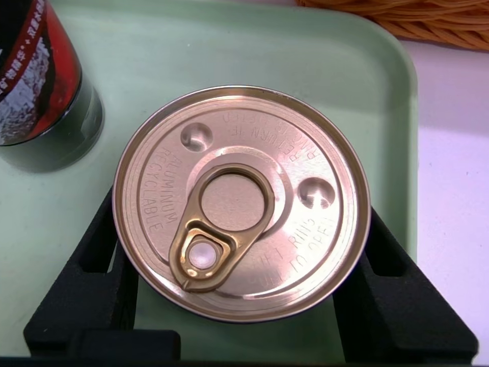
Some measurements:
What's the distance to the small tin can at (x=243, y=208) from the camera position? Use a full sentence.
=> The distance between the lens and the small tin can at (x=243, y=208) is 8.5 centimeters.
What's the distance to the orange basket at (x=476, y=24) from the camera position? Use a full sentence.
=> The distance between the lens and the orange basket at (x=476, y=24) is 13.3 centimeters.
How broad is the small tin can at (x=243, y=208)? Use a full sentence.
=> A gripper closing on the small tin can at (x=243, y=208) needs an opening of about 6.7 centimeters.
